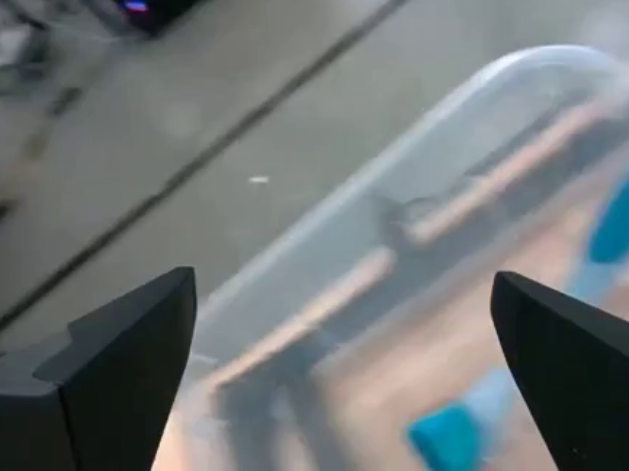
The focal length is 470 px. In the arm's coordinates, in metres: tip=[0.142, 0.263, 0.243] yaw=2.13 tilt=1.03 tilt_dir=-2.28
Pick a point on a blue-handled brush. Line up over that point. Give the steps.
Blue-handled brush: pixel (455, 436)
Spot straight below the gripper: (504, 447)
Offset right in the picture: about -0.019 m
Offset up in the picture: about 0.000 m
Picture right, in the arm's axes = (cos(yaw), sin(yaw)) = (cos(2.13), sin(2.13)) = (-0.531, 0.848)
Picture up, in the arm's axes = (-sin(yaw), cos(yaw)) = (-0.848, -0.531)
Move = offset right * picture right + offset up * picture up = -0.019 * (-0.531, 0.848) + 0.000 * (-0.848, -0.531) = (0.010, -0.016) m
Goal = tip + move = (0.142, 0.263) + (0.010, -0.016) = (0.152, 0.247) m
Length of the move = sqrt(0.010^2 + (-0.016)^2) = 0.019 m
Lined up already (within 0.02 m)? 0.019 < 0.02, so yes
